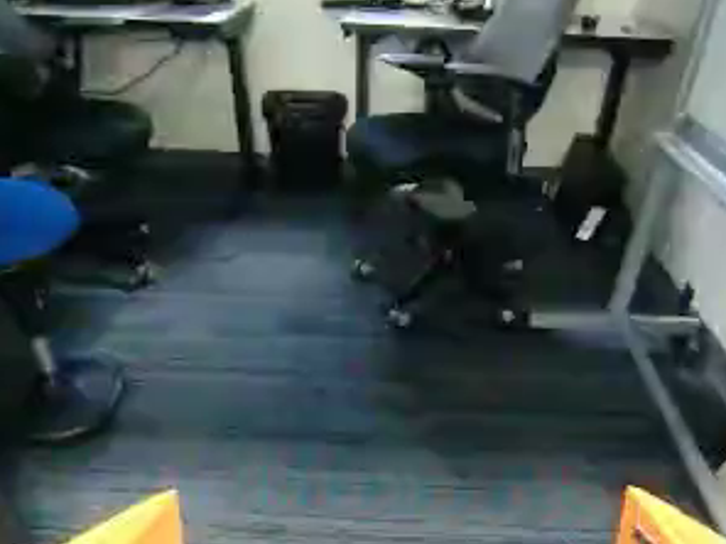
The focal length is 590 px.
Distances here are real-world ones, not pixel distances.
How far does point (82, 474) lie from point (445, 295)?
1256 millimetres

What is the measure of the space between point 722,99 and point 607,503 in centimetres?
93.2

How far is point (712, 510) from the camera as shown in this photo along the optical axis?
1158mm

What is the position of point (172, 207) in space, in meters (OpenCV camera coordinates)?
(-0.831, -0.270, 2.685)

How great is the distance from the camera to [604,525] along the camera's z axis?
3.963ft

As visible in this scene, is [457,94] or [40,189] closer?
[40,189]

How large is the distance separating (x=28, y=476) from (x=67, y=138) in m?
1.021

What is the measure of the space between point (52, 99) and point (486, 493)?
6.111 ft

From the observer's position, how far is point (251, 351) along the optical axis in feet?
5.805

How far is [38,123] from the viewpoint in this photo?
190.5 centimetres

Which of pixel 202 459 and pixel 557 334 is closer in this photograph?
pixel 202 459

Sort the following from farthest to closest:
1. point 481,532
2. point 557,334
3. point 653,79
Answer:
point 653,79, point 557,334, point 481,532

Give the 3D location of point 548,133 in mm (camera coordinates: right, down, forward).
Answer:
(893, -652, 2929)

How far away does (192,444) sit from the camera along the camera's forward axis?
55.97 inches

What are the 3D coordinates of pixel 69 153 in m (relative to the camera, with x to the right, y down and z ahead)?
(-0.859, -0.337, 1.834)

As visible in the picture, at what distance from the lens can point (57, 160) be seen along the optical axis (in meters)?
1.840

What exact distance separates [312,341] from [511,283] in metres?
0.796

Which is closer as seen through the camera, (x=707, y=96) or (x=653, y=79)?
(x=707, y=96)

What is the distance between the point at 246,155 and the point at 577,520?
2.247 metres

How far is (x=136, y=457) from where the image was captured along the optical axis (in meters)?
1.383

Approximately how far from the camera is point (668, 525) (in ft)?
0.464

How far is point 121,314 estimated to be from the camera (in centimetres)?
193.5

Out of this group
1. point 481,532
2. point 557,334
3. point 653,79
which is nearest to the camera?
point 481,532
